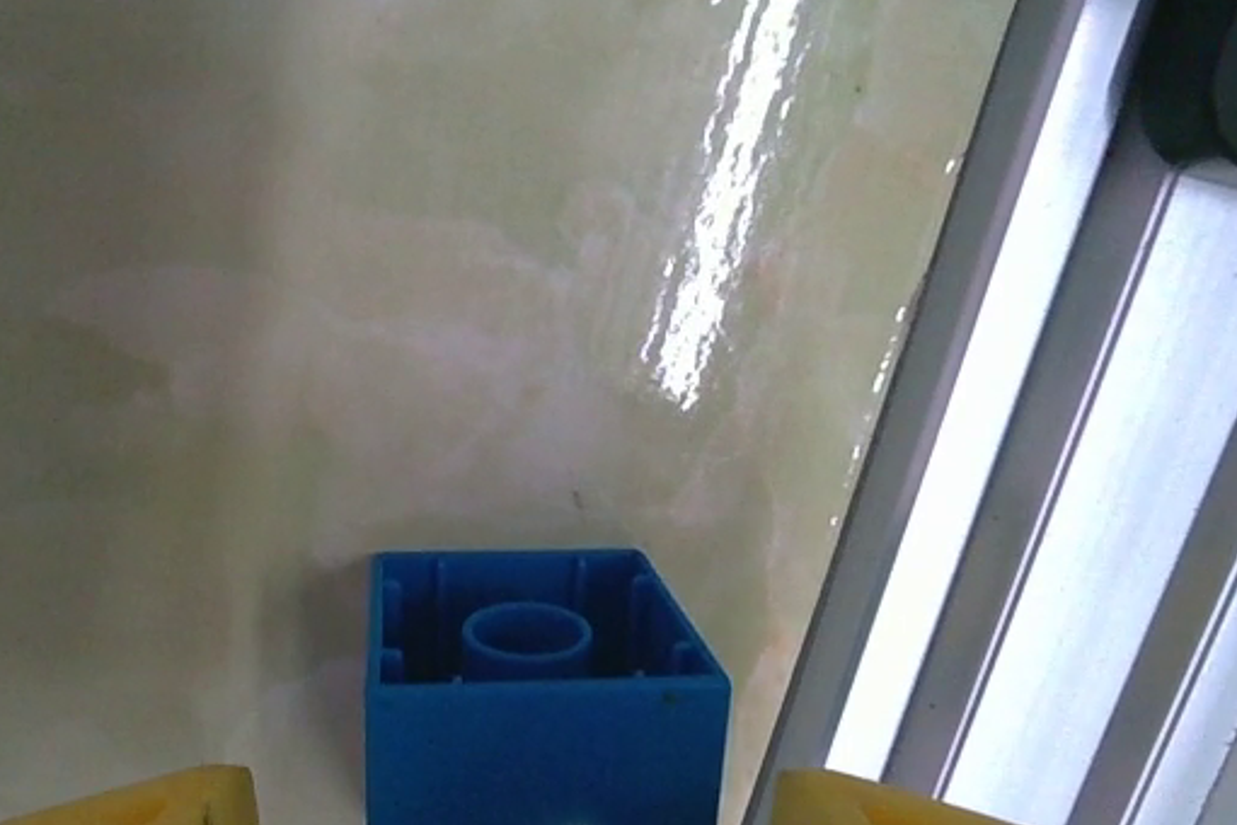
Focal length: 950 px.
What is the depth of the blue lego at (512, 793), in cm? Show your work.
Actual span: about 3.2 cm
Endpoints: (366, 793), (717, 793)
Apparent span = 717 - 366 = 351 px
Depth = focal length * actual span / apparent span = 950 * 3.2 / 351 = 8.7 cm
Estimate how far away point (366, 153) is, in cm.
9.7
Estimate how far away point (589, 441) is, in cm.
10.8
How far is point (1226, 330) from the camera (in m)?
0.114
